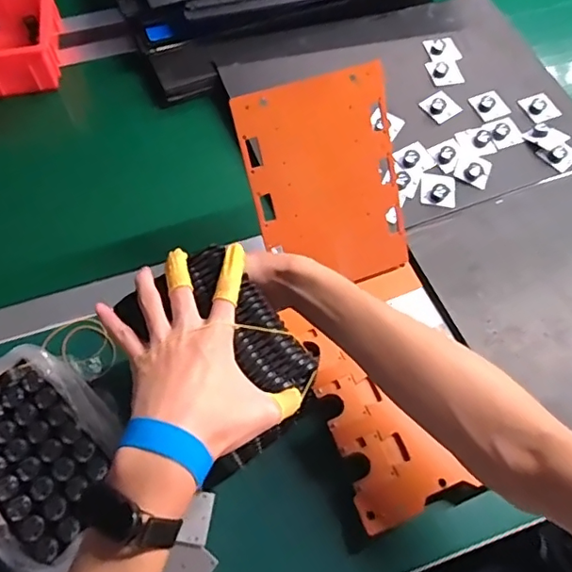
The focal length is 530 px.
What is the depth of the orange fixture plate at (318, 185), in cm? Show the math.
Edges: (306, 78), (358, 283)
Actual span ≈ 22.8 cm
Apparent span = √((358 - 306)² + (283 - 78)²) = 211 px
Depth = focal length · actual span / apparent span = 530 · 22.8 / 211 = 57.3 cm
